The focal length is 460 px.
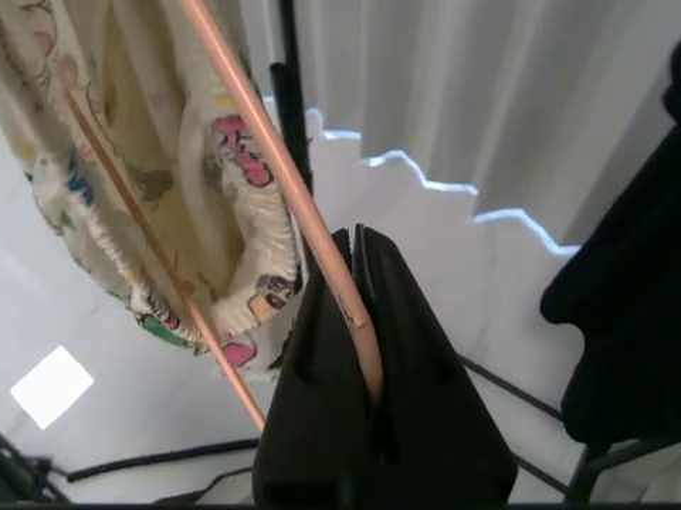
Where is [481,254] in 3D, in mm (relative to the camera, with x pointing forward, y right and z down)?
(1325, 395, -2)

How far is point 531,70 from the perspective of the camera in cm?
107.5

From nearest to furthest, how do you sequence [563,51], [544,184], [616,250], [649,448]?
[616,250] → [649,448] → [563,51] → [544,184]

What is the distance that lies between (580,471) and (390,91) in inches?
42.70

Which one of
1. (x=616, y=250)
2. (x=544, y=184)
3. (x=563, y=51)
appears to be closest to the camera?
(x=616, y=250)

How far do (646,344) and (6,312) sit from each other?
148.1 cm

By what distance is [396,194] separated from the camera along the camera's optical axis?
1.452 meters

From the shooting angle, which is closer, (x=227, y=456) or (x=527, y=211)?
(x=227, y=456)

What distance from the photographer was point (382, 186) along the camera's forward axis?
147.2 centimetres

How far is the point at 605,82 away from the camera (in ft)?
3.302

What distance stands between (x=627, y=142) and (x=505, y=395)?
0.643 meters

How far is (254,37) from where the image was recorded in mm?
1486

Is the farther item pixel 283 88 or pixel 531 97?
pixel 531 97

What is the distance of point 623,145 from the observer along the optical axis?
107.2cm

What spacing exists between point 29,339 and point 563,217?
1.514 meters

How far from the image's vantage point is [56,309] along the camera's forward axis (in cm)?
124.8

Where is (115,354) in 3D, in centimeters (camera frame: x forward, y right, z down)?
(117.8, -59.3, 26.3)

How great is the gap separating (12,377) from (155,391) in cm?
39.6

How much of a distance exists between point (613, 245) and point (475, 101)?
740 mm

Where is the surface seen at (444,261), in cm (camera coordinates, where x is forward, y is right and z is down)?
(131.9, 29.1, 1.8)

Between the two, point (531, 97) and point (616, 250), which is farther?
point (531, 97)

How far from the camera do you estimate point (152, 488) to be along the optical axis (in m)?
1.013

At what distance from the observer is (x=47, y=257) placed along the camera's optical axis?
4.400 feet
